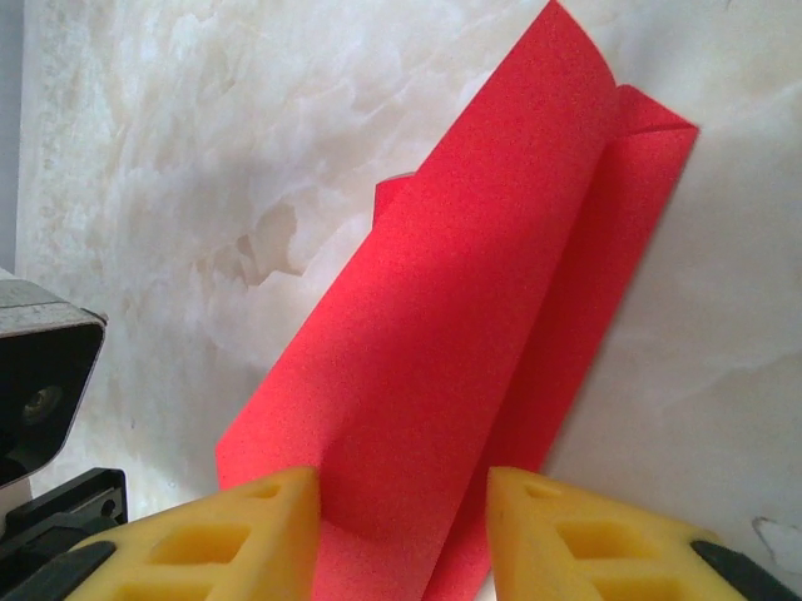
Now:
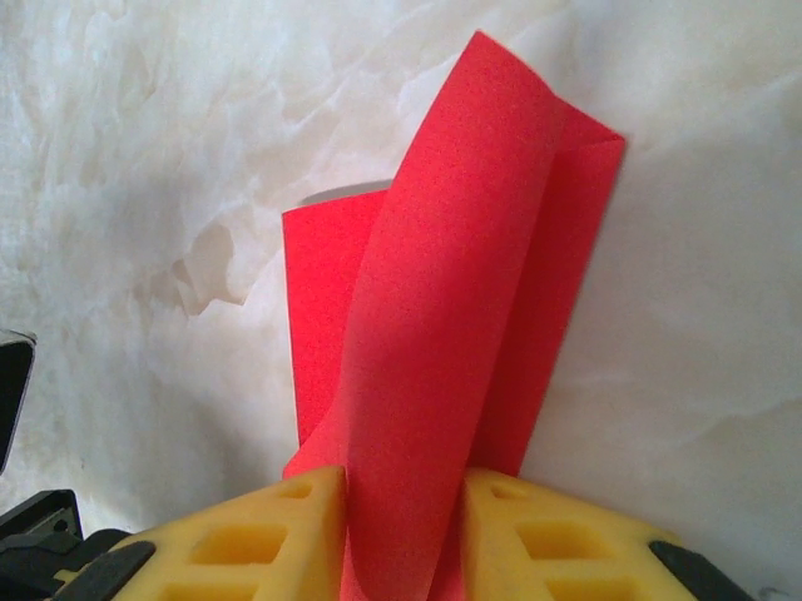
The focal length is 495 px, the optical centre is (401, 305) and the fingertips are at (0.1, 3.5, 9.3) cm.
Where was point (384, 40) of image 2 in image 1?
[451, 44]
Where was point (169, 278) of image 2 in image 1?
[233, 252]
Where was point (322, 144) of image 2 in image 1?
[388, 134]
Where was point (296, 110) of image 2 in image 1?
[365, 104]
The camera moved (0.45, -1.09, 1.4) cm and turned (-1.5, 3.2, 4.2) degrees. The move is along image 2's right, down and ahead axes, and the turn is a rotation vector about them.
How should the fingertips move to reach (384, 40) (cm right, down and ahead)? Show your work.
In image 1: (451, 44)
Lens distortion: small, but the shift is too small to rely on once the turn is undone
Estimated depth: about 10.6 cm
Right of the camera = (x - centre x) * depth / focal length = (384 - 401) * 10.6 / 495 = -0.4 cm
Down from the camera = (y - centre y) * depth / focal length = (40 - 305) * 10.6 / 495 = -5.7 cm
Offset = (right, down, depth) - fingertips = (-0.4, -5.7, 10.6) - (0.1, 3.5, 9.3) = (-0.5, -9.2, 1.3) cm
Between the fingers? no
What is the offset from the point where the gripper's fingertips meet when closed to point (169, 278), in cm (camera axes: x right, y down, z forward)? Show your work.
In image 1: (233, 252)
Lens distortion: small
Corrected for the turn = (233, 252) rotated by (1.5, -3.2, -4.2) degrees = (197, 251)
Parallax in x = 197 - 169 = 28 px
Pixels from centre = 197 - 401 = -204 px
Depth = (focal length * move right - pixels from centre * move ahead) / parallax = (495 * 0.45 - (-204) * 1.4) / 28 = (222.75 - (-285.6)) / 28 = 508.35 / 28 = 18.2 cm
Right of the camera = (x - centre x) * depth / focal length = (169 - 401) * 18.2 / 495 = -8.5 cm
Down from the camera = (y - centre y) * depth / focal length = (278 - 305) * 18.2 / 495 = -1.0 cm
Offset = (right, down, depth) - fingertips = (-8.5, -1.0, 18.2) - (0.1, 3.5, 9.3) = (-8.6, -4.5, 8.9) cm
Between the fingers? no
